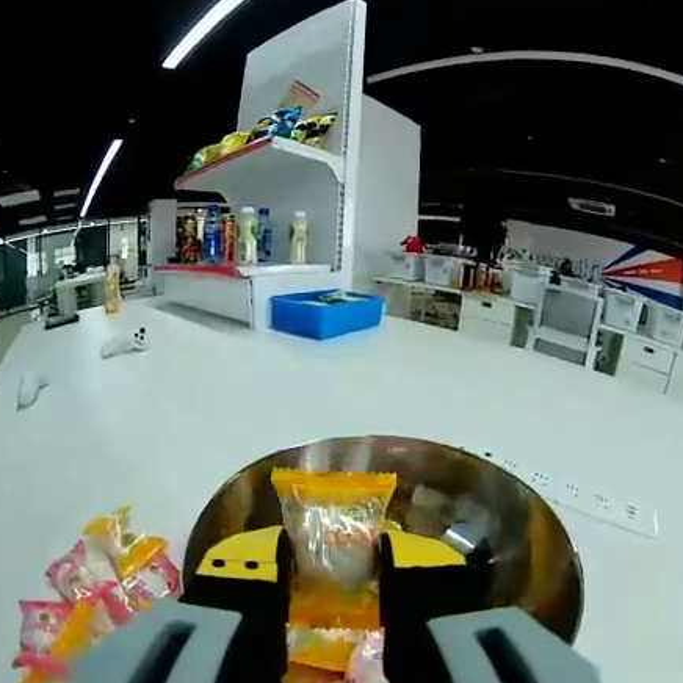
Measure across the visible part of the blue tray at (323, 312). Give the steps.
Actual size ≈ 31.4 cm
Opposite edges: (270, 314), (381, 314)
Size in pixels = 381 - 270 = 111 px
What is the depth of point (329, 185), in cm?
94.5
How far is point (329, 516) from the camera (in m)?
0.106
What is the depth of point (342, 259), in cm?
103.4
